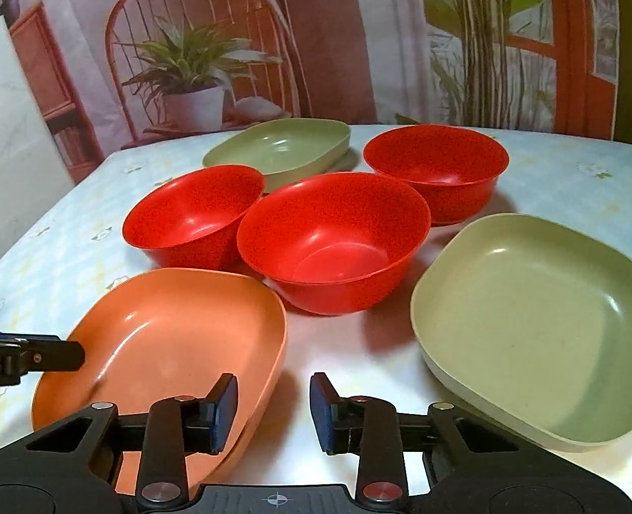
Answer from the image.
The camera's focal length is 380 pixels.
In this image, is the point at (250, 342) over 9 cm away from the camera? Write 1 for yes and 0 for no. 1
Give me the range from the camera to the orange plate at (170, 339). 20.3 cm
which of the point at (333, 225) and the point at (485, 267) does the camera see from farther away The point at (333, 225)
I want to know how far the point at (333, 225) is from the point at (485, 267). 11.4 cm
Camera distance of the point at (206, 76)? 61.0 cm
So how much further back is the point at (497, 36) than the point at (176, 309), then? 20.9 cm
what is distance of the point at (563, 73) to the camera 41.3 cm
